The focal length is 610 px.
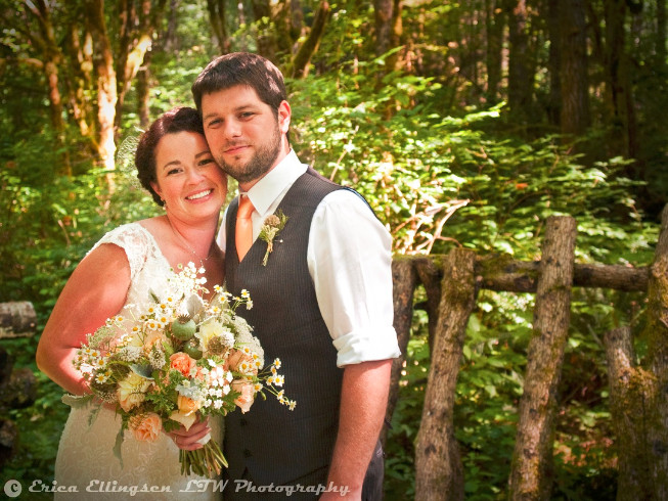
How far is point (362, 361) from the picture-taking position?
1.89 metres

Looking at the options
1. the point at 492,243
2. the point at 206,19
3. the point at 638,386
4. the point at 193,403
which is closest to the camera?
the point at 193,403

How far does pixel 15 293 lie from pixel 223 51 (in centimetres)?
469

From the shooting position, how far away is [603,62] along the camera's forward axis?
9023mm

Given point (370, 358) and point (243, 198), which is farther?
point (243, 198)

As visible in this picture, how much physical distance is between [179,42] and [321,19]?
47.2 feet

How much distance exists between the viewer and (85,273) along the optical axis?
2.14 metres

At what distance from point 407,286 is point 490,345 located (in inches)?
48.0

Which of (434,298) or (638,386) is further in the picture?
(434,298)

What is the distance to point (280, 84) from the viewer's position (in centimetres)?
226

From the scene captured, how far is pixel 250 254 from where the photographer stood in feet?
6.91

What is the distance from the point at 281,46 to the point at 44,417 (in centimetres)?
497

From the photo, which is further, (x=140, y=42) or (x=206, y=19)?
(x=206, y=19)

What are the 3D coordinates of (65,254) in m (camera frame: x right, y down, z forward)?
(-2.53, 0.03, 5.73)

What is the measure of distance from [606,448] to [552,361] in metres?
1.47

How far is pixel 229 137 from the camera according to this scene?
6.98ft

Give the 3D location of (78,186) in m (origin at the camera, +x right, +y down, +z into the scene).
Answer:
(-3.12, -0.78, 7.42)

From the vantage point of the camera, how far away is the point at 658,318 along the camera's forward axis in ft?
10.2

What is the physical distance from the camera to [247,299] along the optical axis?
2.05 metres

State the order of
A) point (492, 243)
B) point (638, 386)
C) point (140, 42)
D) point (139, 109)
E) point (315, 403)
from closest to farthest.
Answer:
point (315, 403)
point (638, 386)
point (492, 243)
point (140, 42)
point (139, 109)

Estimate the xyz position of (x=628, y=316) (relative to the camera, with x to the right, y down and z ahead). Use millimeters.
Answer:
(2488, 557, 5129)

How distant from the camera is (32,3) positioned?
8.77 metres

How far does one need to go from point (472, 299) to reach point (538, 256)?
1.97 metres
